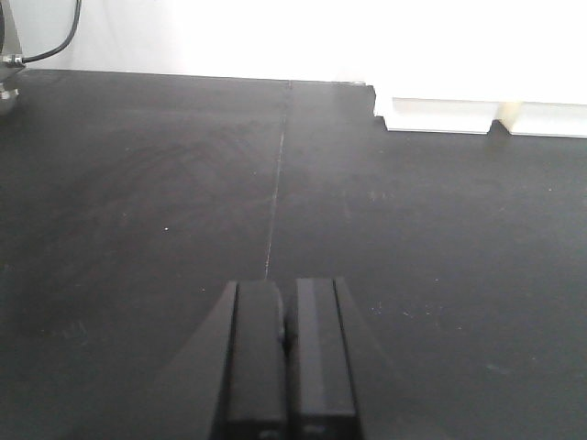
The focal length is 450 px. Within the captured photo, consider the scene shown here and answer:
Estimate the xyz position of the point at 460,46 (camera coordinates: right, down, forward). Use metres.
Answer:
(0.288, -0.250, 0.739)

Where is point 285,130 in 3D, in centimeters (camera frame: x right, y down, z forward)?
(0.3, -9.0, 58.6)

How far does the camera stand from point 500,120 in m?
0.608

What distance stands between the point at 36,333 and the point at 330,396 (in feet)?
0.931

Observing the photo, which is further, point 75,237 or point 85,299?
point 75,237

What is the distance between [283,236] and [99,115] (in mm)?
362

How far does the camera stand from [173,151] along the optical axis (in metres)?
0.526

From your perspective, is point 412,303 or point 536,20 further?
point 536,20

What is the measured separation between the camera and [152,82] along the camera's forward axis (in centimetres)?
72.5

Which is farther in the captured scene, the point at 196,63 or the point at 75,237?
the point at 196,63

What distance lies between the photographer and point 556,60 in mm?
709

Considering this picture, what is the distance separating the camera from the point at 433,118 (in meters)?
0.584

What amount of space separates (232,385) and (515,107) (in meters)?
0.583

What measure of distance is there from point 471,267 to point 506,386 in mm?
112

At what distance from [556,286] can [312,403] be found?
13.79 inches

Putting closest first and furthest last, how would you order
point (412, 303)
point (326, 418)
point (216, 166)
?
point (326, 418) → point (412, 303) → point (216, 166)

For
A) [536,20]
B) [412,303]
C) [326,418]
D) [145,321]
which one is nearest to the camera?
[326,418]

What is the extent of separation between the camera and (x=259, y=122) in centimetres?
60.7

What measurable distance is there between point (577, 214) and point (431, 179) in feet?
0.456

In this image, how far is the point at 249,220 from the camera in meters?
0.413

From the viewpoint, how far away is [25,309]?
31.3 cm

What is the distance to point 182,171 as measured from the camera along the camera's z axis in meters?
0.487

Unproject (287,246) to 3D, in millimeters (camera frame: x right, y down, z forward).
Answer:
(3, 39, 382)
